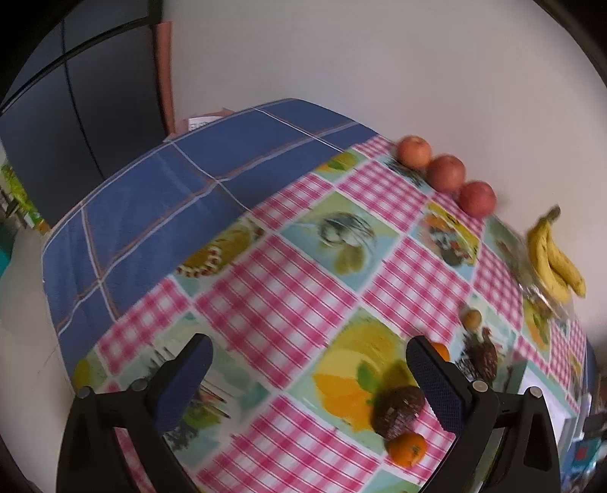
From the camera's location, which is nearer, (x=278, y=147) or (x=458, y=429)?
(x=458, y=429)

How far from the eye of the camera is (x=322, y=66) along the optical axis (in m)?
0.42

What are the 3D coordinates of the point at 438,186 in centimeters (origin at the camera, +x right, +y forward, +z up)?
(24.0, 35.9, 14.8)

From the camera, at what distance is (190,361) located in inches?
3.19

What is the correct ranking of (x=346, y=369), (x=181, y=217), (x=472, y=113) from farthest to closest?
1. (x=472, y=113)
2. (x=181, y=217)
3. (x=346, y=369)

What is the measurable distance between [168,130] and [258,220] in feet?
4.29

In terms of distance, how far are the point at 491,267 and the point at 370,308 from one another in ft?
0.79

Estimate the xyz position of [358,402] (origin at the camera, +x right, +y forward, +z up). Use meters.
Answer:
(0.047, 0.186, -0.126)

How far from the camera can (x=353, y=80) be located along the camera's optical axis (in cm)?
40.8

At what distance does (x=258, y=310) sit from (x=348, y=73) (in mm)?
548

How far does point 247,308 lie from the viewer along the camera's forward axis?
220 mm

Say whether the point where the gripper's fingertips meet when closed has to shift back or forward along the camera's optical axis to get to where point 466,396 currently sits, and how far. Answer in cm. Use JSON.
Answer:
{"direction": "back", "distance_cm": 7.3}

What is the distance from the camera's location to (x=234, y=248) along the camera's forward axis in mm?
252

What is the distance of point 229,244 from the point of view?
25.4 centimetres

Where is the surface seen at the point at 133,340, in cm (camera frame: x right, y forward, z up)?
(-17.6, 17.9, -7.5)

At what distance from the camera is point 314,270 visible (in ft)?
0.82

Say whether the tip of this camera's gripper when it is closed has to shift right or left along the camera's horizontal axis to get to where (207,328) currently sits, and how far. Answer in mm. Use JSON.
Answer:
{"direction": "left", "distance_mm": 95}

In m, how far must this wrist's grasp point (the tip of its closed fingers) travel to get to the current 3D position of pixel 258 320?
0.10

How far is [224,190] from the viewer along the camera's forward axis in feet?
0.98

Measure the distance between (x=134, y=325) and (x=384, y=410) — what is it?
25.7 cm

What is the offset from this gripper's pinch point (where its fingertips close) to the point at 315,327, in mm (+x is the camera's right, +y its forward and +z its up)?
(7, 89, -24)

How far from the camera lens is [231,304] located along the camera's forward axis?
0.22 meters

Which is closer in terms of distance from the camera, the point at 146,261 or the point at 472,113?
the point at 146,261

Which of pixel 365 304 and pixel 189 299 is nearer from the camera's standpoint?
pixel 189 299

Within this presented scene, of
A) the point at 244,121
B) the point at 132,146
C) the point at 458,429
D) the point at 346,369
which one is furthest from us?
the point at 132,146

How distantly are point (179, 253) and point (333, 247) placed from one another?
18.0cm

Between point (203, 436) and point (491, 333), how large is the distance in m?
0.36
